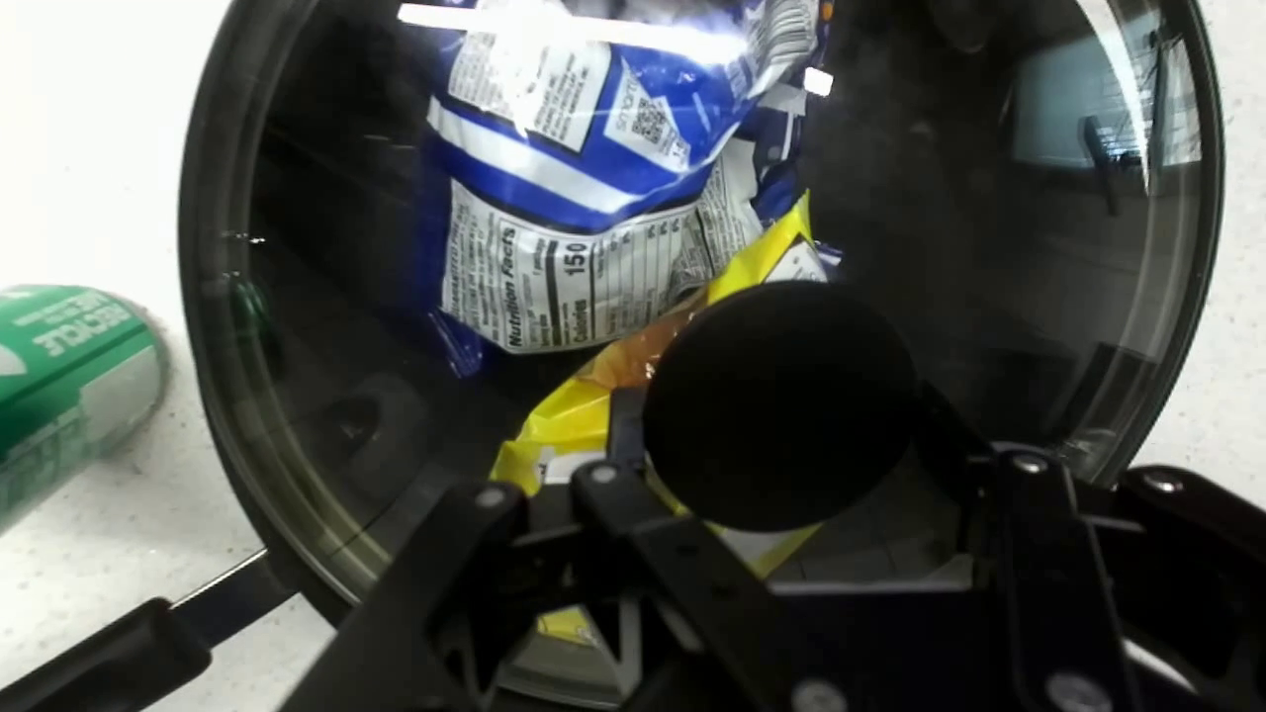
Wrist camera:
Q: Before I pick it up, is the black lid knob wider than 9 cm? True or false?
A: false
